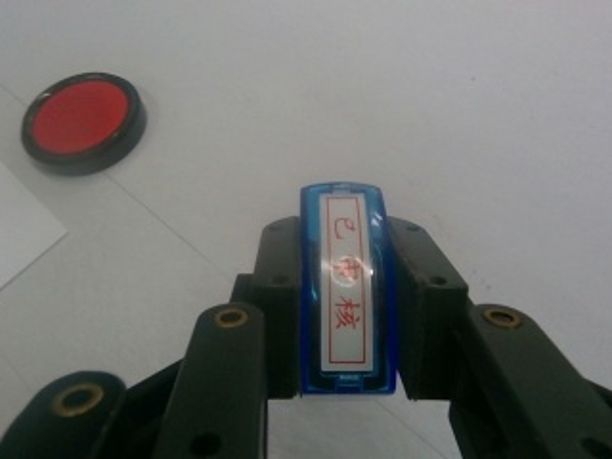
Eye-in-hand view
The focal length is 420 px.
[INFO] estimated 3D distance, point (266, 266) to point (364, 131): 6.5 inches
[INFO] point (152, 144) distance from point (450, 140): 6.5 inches
[INFO] point (108, 291) or point (152, 144) in front: point (108, 291)
